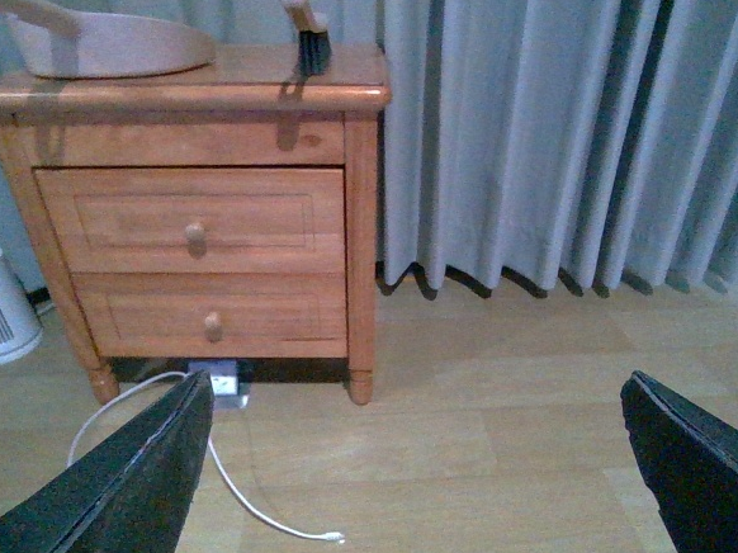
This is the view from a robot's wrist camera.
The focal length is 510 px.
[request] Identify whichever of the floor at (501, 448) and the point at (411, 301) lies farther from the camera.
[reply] point at (411, 301)
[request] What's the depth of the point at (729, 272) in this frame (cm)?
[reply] 100.6
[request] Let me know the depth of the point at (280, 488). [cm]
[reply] 71.2
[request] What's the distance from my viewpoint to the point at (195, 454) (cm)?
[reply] 9.3
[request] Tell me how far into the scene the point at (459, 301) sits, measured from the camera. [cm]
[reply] 112.2
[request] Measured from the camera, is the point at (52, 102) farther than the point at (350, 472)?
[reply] no
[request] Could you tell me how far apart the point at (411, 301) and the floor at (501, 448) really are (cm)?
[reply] 42.6
